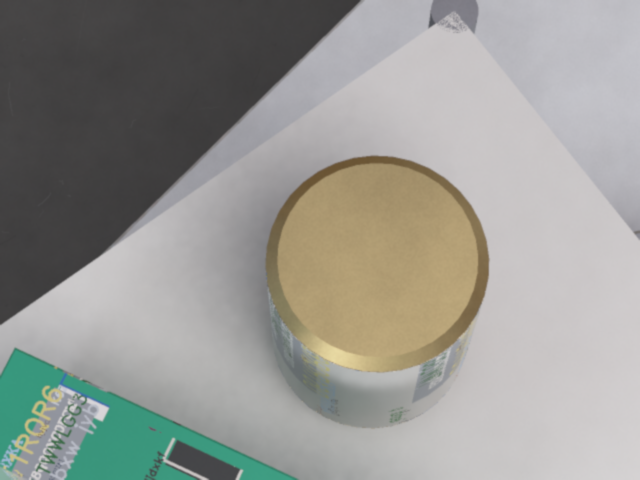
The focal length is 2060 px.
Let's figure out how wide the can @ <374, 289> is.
2.8 inches
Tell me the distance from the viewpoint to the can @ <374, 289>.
26.5 inches
